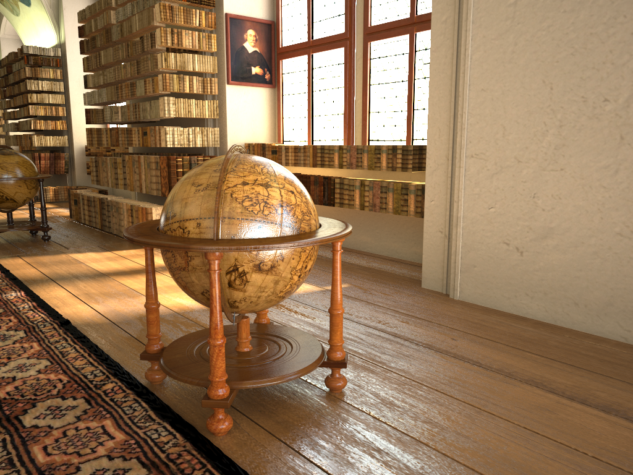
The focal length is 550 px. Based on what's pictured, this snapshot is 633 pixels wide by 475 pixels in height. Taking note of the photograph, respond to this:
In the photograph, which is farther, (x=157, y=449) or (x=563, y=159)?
(x=563, y=159)

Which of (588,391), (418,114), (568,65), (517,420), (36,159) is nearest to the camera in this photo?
(517,420)

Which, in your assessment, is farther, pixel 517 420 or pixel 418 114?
pixel 418 114

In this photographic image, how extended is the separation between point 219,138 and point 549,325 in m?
5.52

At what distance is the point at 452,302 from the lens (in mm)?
5092

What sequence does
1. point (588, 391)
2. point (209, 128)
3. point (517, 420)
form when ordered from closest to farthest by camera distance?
point (517, 420) < point (588, 391) < point (209, 128)

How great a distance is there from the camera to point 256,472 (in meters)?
2.45

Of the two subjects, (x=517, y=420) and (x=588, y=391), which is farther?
(x=588, y=391)

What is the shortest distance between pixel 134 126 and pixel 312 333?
804cm

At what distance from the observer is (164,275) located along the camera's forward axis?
615cm

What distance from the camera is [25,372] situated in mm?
3464

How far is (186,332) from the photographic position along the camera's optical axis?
4.28m

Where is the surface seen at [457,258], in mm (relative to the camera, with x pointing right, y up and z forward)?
(1322, -91, 5129)

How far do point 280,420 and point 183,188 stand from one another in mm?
1327

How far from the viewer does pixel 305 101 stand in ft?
26.8

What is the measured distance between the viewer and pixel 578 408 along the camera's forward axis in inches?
120

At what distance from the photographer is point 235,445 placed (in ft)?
8.74

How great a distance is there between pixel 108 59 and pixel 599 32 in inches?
302

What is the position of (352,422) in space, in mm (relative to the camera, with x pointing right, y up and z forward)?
(190, -917, 2885)

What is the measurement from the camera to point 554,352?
12.7 ft

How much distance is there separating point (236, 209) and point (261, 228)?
15cm

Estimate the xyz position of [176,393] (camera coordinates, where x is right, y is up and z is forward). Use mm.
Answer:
(-823, -853, 3221)

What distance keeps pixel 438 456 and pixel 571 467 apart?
593mm
